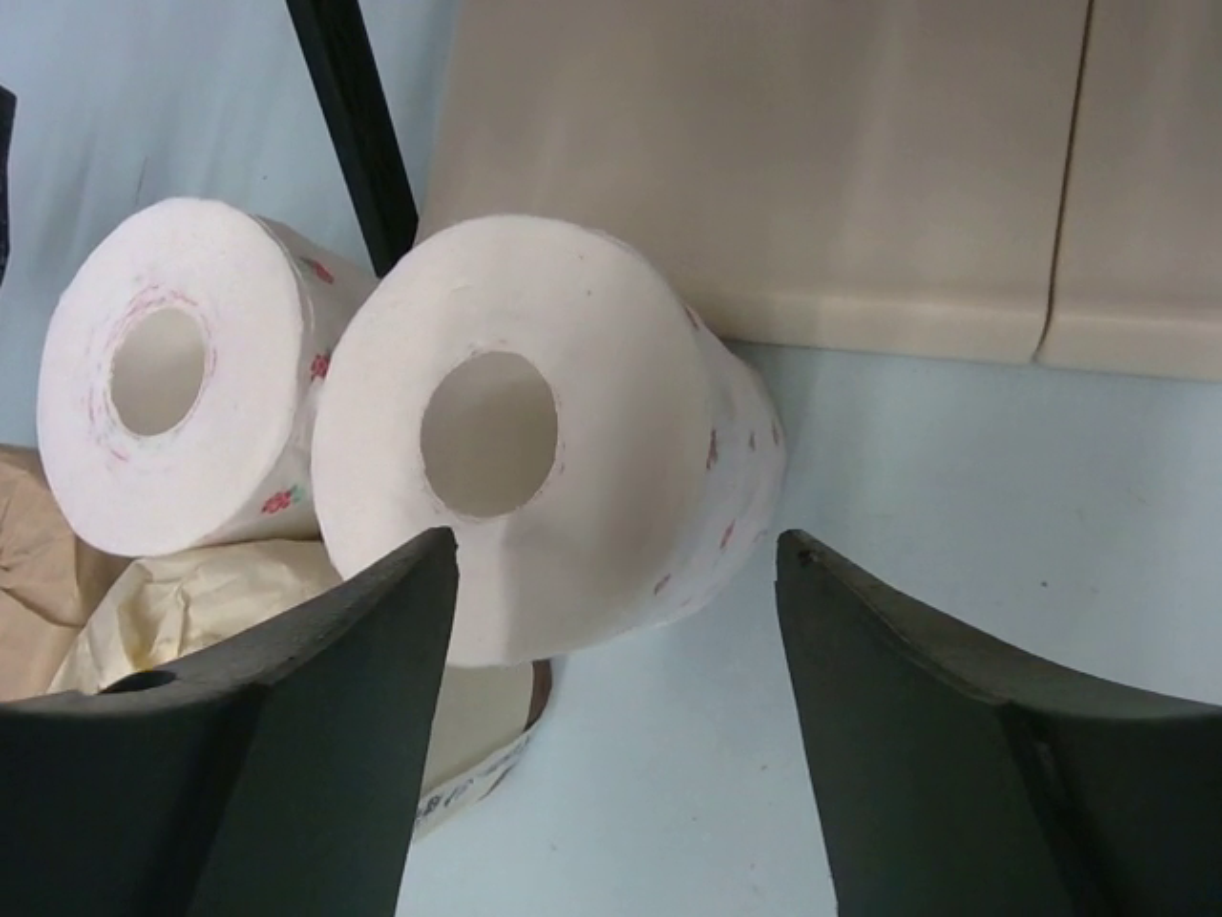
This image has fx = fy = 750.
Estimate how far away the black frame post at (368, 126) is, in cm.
29.0
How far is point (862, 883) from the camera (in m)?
0.10
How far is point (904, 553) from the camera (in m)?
0.25
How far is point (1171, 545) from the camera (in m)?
0.22
